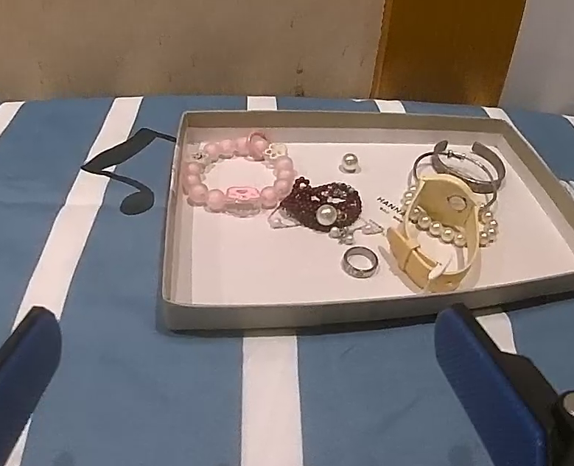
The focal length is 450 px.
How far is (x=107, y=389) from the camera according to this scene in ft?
0.672

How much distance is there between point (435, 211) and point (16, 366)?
0.911ft

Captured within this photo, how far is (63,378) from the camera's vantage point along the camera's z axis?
20.4 centimetres

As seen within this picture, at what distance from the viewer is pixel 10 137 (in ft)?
1.154

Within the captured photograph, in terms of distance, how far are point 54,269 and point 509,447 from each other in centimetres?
26.0

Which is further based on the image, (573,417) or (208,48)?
(208,48)

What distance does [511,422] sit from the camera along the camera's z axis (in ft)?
0.244

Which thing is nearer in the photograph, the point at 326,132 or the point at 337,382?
the point at 337,382

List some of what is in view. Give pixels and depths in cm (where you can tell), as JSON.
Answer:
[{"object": "pink bead bracelet", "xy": [233, 181]}, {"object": "small silver ball", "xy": [349, 163], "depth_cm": 34.6}, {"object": "shallow grey tray", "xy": [178, 266]}, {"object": "dark red bead bracelet", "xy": [322, 207]}, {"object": "plain ring", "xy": [359, 262]}]

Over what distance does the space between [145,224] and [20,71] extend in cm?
29.8

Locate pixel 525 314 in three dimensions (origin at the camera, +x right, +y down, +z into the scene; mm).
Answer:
(153, 55, 259)

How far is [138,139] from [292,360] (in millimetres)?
236

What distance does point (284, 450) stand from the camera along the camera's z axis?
19.4cm

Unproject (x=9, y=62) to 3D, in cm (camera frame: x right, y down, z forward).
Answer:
(-31.0, -18.6, 41.2)

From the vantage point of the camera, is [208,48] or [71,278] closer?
[71,278]

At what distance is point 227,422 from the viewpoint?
0.662 feet

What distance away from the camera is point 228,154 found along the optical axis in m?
0.350

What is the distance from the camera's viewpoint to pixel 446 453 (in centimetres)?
19.6
